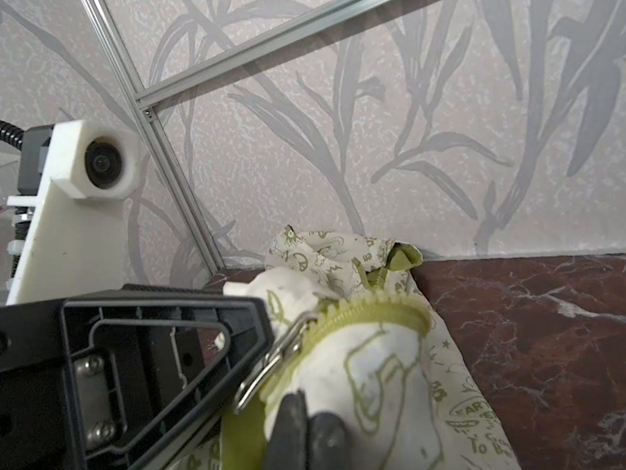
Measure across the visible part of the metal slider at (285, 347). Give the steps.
True size ≈ 4.2 cm
Edges: (234, 409), (315, 312)
Size in pixels = √((315 - 234)² + (409 - 312)²) = 126 px
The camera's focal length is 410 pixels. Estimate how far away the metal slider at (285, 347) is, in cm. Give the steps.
Depth = focal length × true size / size in pixels = 410 × 4.2 / 126 = 13.7 cm
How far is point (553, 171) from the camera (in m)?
0.550
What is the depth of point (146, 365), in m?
0.157
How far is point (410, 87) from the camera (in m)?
0.603
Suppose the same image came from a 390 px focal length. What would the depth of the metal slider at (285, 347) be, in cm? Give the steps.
Depth = focal length × true size / size in pixels = 390 × 4.2 / 126 = 13.0 cm
